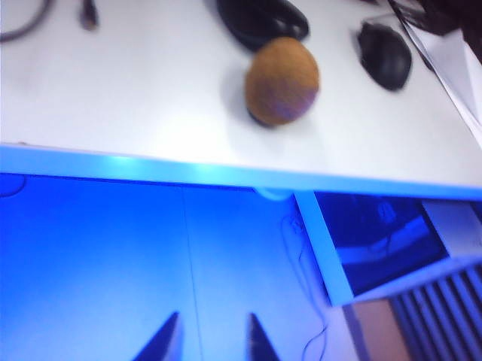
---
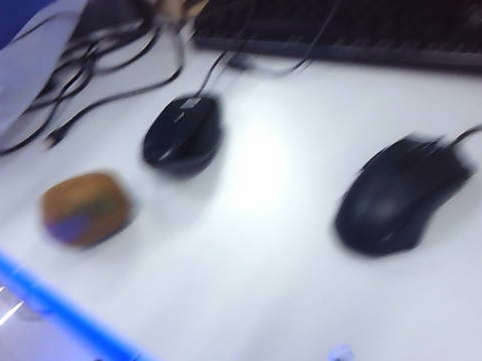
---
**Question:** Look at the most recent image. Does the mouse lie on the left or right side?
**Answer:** Right

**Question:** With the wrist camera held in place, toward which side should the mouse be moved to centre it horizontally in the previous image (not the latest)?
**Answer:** Left

